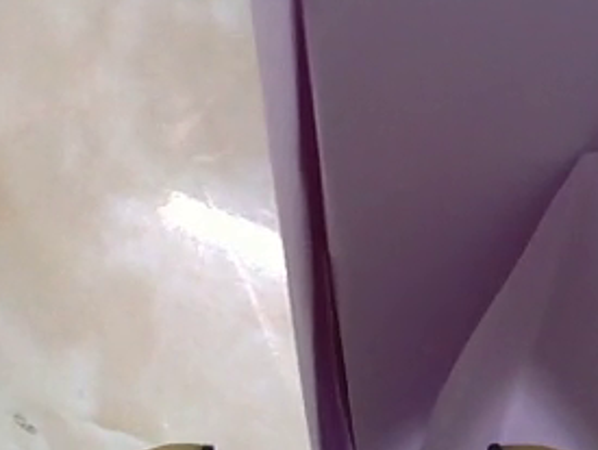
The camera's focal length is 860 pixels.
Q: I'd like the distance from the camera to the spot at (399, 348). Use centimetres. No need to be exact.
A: ~13 cm
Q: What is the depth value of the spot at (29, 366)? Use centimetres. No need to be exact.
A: ~16 cm
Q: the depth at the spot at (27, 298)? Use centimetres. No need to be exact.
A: ~16 cm
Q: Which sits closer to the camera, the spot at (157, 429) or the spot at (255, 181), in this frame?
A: the spot at (255, 181)
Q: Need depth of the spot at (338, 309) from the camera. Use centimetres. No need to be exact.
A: ~13 cm
